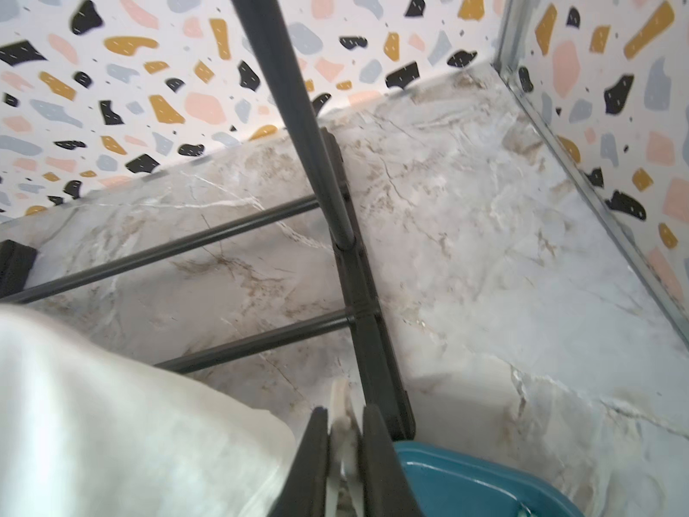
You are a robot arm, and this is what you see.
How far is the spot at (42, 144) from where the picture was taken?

I'd estimate 48.4 centimeters.

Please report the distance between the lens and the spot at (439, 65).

Roughly 45.9 centimeters from the viewpoint.

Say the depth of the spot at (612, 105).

Around 33.1 centimeters.

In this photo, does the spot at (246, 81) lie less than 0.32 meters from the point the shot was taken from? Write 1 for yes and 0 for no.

0

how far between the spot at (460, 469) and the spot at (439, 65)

Close to 50.1 centimeters.

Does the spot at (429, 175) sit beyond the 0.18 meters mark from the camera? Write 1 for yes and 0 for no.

1

